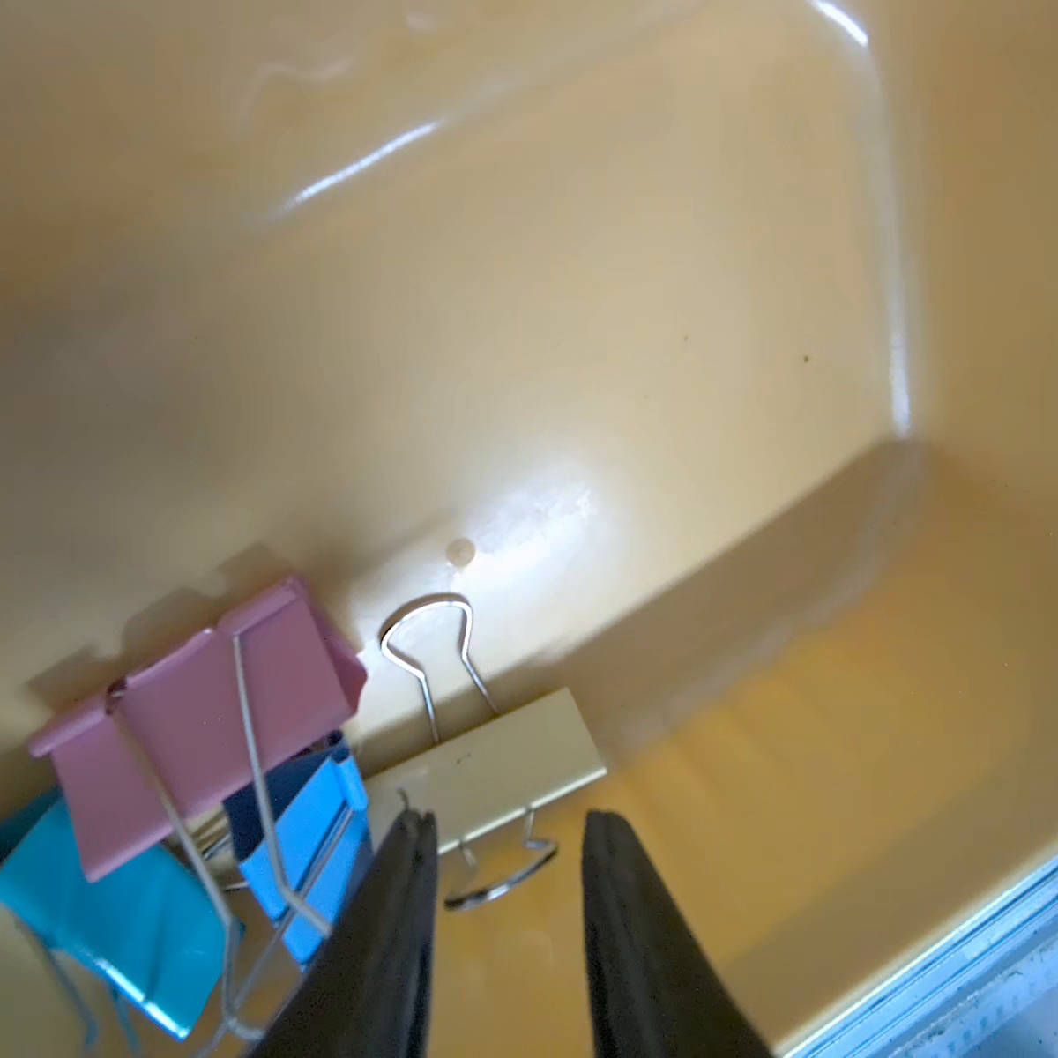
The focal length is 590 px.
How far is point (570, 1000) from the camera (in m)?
0.120
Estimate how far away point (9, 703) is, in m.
0.106
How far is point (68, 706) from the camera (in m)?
0.109
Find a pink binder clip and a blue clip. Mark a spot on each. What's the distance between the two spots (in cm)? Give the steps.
Pink binder clip: pixel (178, 699), depth ≈ 10.4 cm
Blue clip: pixel (137, 923), depth ≈ 11.2 cm
Difference in the image plane ≈ 4.4 cm
Depth difference = 11.2 − 10.4 = 0.8 cm
Total distance = √(difference in the image plane² + depth difference²) = √(4.4² + 0.8²) = 4.5 cm
